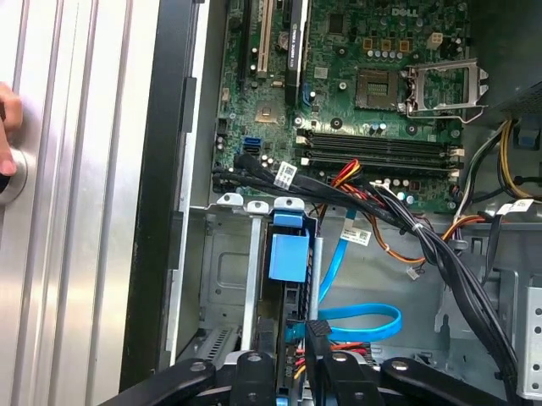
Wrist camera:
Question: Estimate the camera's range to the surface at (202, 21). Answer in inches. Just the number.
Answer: 7.5

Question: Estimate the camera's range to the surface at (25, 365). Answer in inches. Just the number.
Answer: 14.0

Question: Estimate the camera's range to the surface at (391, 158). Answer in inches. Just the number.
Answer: 12.9

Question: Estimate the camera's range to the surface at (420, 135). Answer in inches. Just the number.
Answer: 13.1

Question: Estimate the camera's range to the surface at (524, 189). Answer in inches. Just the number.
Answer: 13.2

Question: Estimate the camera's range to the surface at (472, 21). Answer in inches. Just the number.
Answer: 13.3

